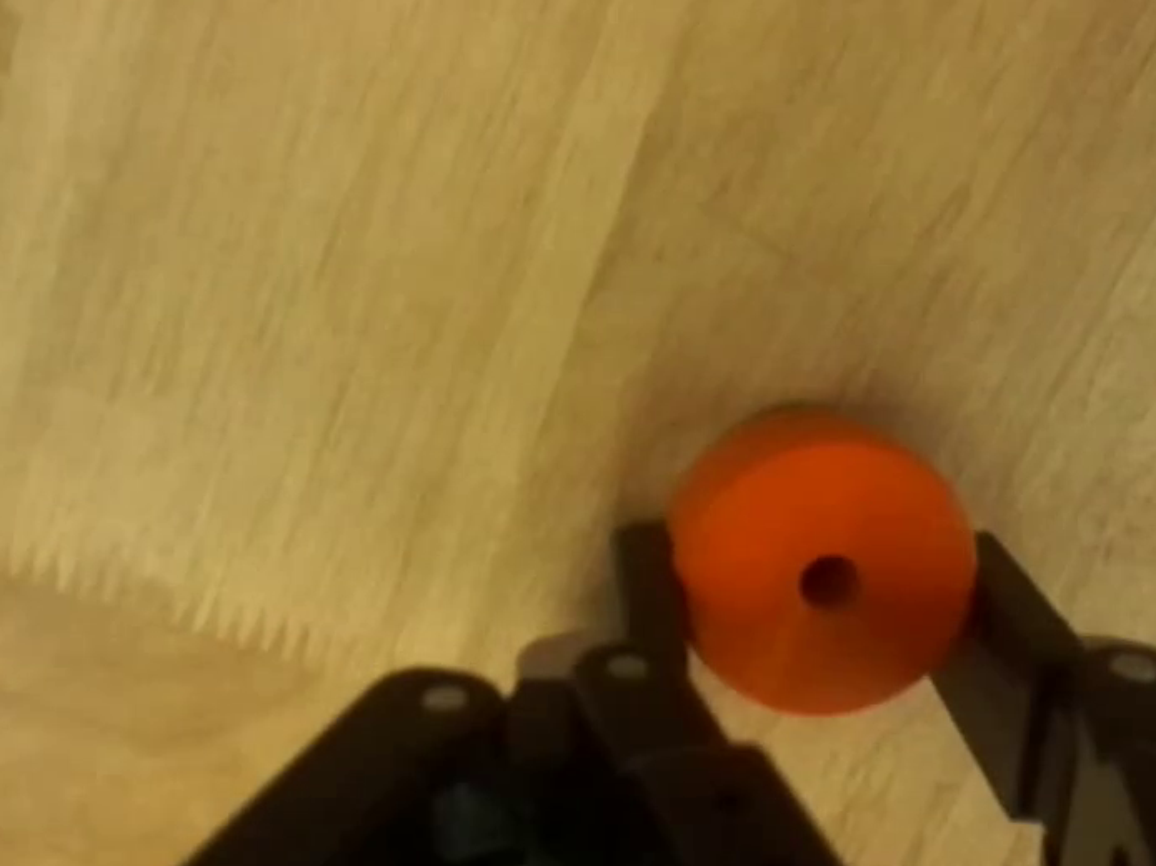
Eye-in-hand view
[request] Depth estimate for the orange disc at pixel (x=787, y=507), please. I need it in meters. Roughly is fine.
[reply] 0.15 meters
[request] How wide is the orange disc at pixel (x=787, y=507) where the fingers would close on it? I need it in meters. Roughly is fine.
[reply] 0.04 meters
